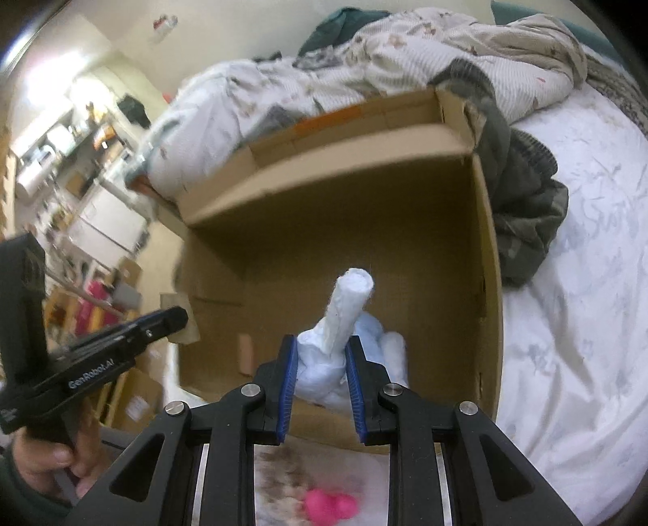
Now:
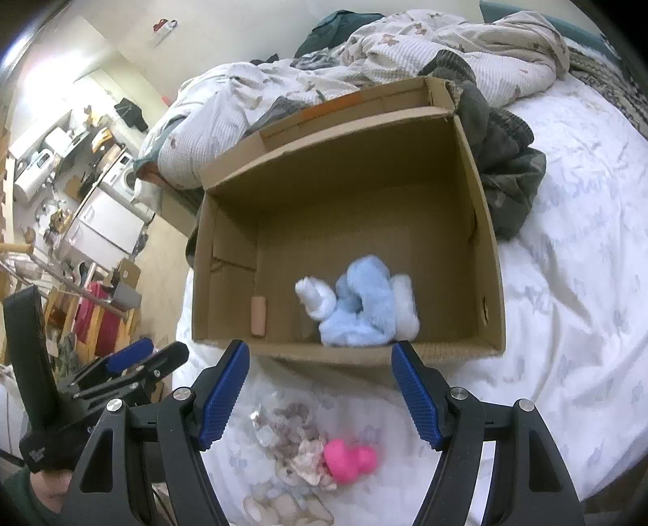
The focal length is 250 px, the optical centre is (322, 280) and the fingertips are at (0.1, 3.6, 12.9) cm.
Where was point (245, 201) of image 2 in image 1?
[230, 230]
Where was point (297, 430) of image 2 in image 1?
[281, 473]
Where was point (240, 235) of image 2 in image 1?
[225, 268]
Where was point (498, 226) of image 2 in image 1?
[509, 277]
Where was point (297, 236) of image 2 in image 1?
[287, 273]
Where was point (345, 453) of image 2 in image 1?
[325, 501]
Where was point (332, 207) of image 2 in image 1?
[325, 244]
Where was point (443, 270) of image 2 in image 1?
[441, 329]
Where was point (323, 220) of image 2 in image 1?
[315, 258]
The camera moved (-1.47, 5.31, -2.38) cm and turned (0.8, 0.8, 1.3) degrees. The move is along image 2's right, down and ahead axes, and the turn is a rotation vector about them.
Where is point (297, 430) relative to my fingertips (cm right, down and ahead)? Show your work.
Same point in image 1: (281, 473)
Lens distortion: too large to triangulate
Estimated depth ≈ 21.9 cm
Right of the camera ≈ -2.5 cm
Down from the camera ≈ 15.2 cm
From the fingertips = (right, down, depth) - fingertips = (-2.5, 15.2, 21.9) - (0.1, 3.6, 12.9) = (-2.6, 11.6, 9.0) cm
If I closed now, would that point be between the fingertips? no
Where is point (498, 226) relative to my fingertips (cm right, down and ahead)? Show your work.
Same point in image 1: (509, 277)
Lens distortion: too large to triangulate
Estimated depth ≈ 21.8 cm
Right of the camera ≈ 19.2 cm
Down from the camera ≈ -5.9 cm
From the fingertips = (right, down, depth) - fingertips = (19.2, -5.9, 21.8) - (0.1, 3.6, 12.9) = (19.1, -9.5, 8.9) cm
If I closed now, would that point be between the fingertips? no
